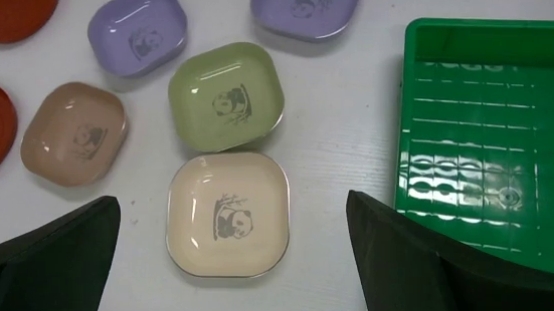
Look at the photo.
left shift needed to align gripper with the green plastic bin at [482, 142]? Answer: No
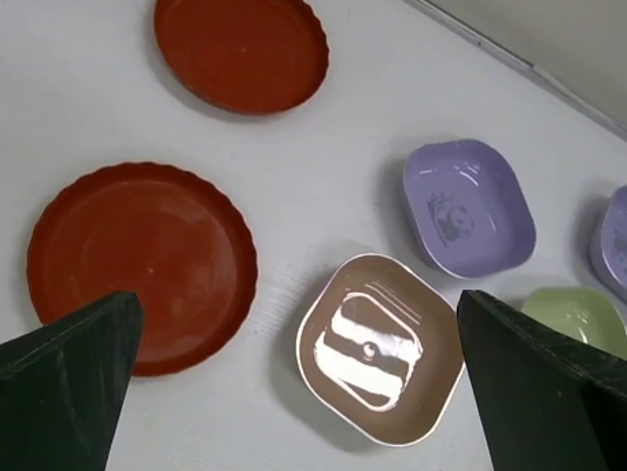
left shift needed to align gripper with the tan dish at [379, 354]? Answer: No
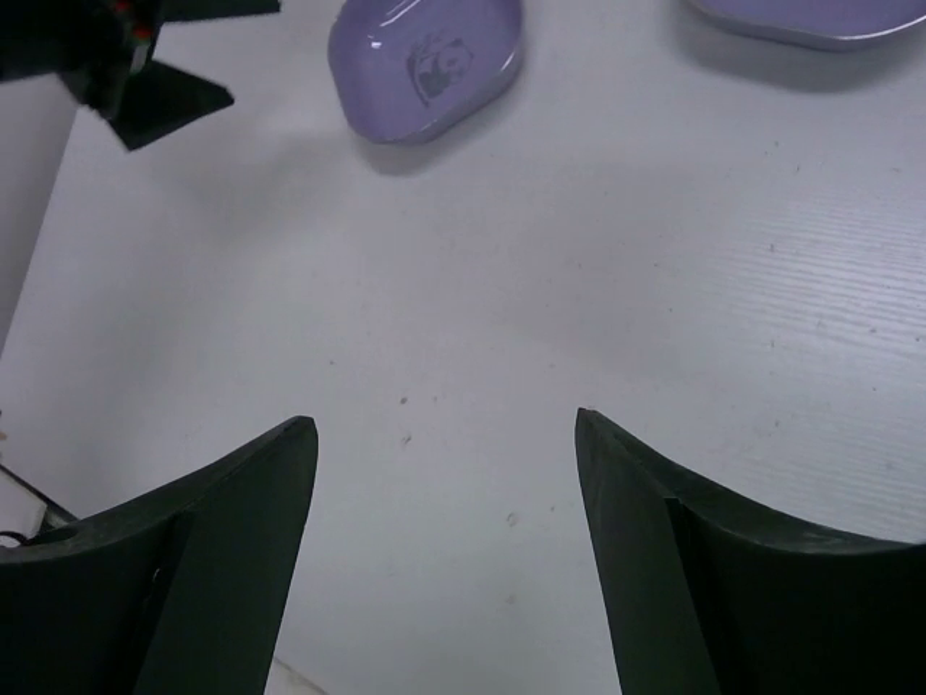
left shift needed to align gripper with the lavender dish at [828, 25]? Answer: No
